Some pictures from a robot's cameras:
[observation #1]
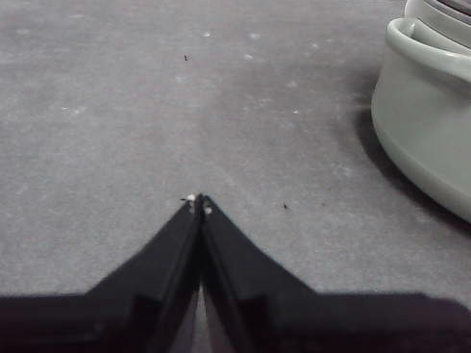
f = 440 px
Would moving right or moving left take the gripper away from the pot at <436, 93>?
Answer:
Left.
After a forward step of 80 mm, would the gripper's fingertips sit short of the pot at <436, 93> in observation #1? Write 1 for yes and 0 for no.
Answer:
1
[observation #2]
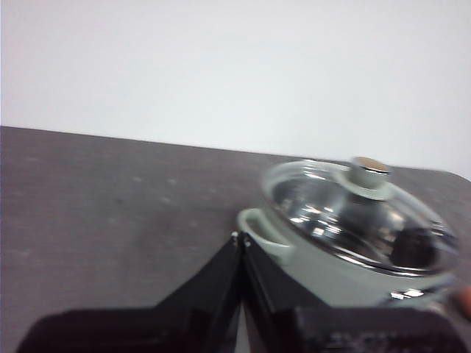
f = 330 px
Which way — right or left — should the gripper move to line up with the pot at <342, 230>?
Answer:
Right.
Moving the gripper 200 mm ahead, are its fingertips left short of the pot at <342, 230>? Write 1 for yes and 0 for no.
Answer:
1
